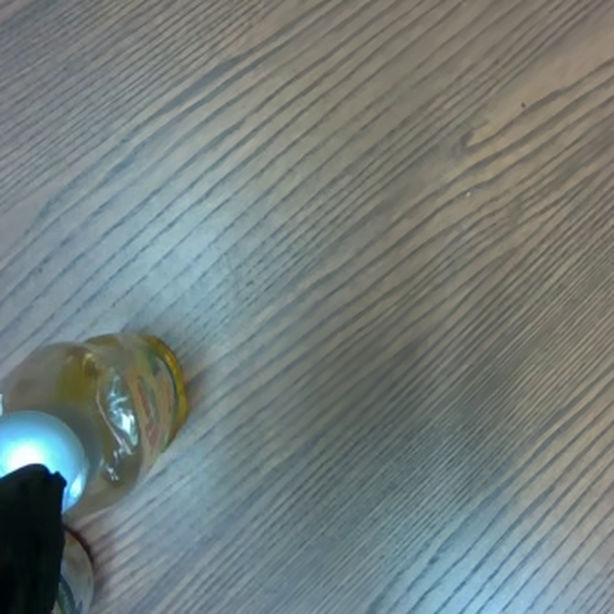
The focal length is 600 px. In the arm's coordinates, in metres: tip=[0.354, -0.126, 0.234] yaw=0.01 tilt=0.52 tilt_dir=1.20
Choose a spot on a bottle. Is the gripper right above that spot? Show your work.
Bottle: at (90, 405)
Spot straight below the gripper: (287, 366)
Offset right in the picture ≈ -0.069 m
Offset up in the picture ≈ 0.000 m
Picture right, in the arm's axes = (cos(yaw), sin(yaw)) = (cos(0.01), sin(0.01)) = (1.000, 0.010)
Picture up, in the arm's axes = (-sin(yaw), cos(yaw)) = (-0.010, 1.000)
Move = offset right · picture right + offset up · picture up = -0.069 · (1.000, 0.010) + 0.000 · (-0.010, 1.000) = (-0.069, -0.001) m
Goal = tip + move = (0.354, -0.126) + (-0.069, -0.001) = (0.285, -0.127) m
Distance to move = √((-0.069)² + (-0.001)²) = 0.069 m
Lined up (within 0.02 m)? 0.069 ≥ 0.02, so no
